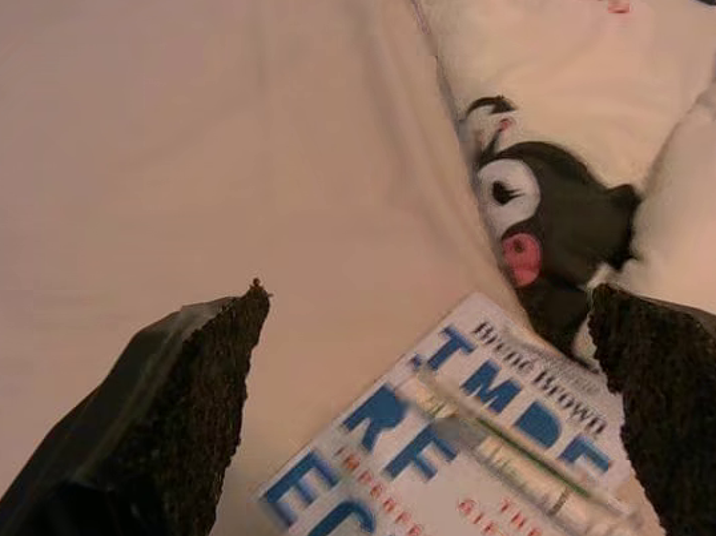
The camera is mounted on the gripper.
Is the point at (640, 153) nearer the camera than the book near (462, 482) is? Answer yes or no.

no

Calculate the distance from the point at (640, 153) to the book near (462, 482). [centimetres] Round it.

26 cm

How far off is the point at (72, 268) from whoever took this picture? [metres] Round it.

0.37 m

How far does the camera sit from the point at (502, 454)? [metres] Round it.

0.31 m

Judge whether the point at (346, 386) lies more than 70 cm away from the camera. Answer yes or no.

no

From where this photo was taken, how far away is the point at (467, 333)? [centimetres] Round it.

35 cm

